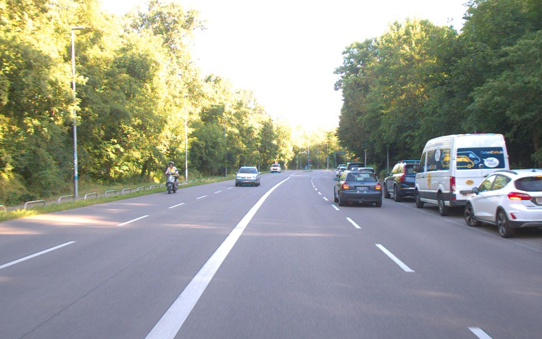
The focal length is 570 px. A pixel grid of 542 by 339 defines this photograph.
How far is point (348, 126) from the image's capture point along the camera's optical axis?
67825 millimetres

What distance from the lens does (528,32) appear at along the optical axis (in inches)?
896

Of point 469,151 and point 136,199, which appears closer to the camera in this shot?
point 469,151

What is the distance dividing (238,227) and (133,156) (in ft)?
109

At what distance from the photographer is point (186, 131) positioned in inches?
2373

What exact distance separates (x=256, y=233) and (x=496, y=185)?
603cm

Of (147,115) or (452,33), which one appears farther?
(147,115)

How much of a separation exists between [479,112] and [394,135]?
19836 millimetres

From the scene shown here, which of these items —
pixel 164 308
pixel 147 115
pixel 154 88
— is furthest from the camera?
pixel 154 88

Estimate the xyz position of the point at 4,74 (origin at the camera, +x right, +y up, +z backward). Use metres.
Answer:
(-9.15, 3.13, -20.17)

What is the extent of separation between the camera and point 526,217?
1238 centimetres

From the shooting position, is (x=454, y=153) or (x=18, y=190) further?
(x=18, y=190)

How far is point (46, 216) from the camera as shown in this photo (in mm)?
16478

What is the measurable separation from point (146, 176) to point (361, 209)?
1301 inches

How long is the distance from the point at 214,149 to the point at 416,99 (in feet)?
109

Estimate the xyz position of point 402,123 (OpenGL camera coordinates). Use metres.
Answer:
(9.83, 3.30, -42.31)

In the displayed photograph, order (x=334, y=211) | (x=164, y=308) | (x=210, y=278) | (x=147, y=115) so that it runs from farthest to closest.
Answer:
(x=147, y=115) → (x=334, y=211) → (x=210, y=278) → (x=164, y=308)

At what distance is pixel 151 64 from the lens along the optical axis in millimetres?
48931

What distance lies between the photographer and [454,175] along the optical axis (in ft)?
57.2

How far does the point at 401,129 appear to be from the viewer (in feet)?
143

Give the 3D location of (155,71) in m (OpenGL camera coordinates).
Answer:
(-10.01, 8.12, -50.00)

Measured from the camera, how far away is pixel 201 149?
72862mm

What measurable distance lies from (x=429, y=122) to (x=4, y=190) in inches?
1014
